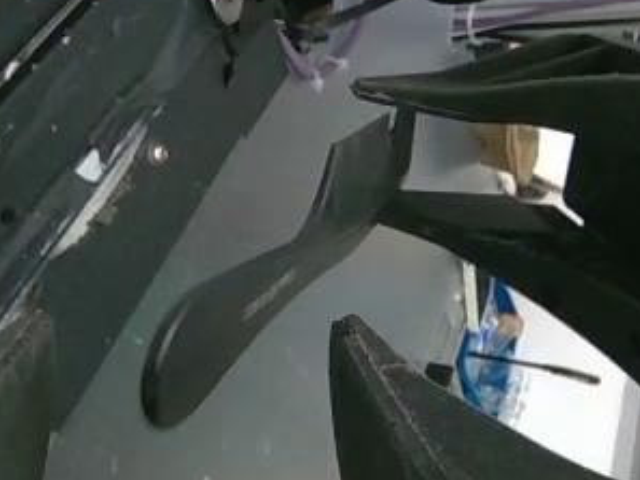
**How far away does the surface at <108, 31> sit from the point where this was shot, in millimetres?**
364 millimetres

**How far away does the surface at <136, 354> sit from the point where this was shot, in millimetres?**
396 millimetres

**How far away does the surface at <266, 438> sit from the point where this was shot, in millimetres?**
528 millimetres

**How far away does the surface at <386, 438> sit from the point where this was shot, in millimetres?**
91 millimetres

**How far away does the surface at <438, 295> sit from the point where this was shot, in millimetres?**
834 millimetres

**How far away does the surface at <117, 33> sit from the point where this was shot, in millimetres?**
370 millimetres

